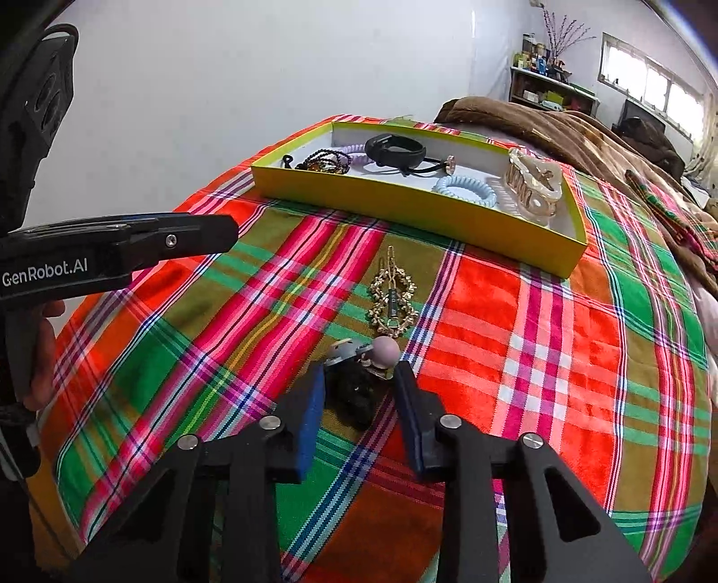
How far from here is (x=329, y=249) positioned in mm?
186

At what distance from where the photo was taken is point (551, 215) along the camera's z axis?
18.7 centimetres

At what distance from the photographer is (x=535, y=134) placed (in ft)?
1.152

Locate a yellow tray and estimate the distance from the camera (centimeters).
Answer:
(404, 210), 18.5 centimeters

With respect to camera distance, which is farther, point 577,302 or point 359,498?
point 577,302

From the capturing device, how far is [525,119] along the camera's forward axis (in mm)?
382

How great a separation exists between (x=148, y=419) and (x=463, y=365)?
0.564ft

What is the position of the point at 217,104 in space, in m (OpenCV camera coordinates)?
(-0.427, -0.597, 0.599)

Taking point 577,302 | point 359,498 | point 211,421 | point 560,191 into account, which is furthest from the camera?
point 560,191

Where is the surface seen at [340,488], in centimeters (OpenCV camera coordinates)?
(-0.7, 7.5, 9.2)

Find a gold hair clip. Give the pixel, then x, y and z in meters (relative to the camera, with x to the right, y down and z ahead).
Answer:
(392,295), at (0.020, -0.003, 0.156)

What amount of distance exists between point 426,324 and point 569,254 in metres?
0.113

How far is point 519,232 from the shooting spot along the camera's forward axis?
153 mm

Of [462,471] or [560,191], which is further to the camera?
[560,191]

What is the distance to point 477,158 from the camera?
0.253 metres

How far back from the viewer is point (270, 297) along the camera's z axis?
0.163 meters

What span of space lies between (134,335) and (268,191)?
168 mm

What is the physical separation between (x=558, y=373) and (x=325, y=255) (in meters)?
0.163

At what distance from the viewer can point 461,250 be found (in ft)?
0.573
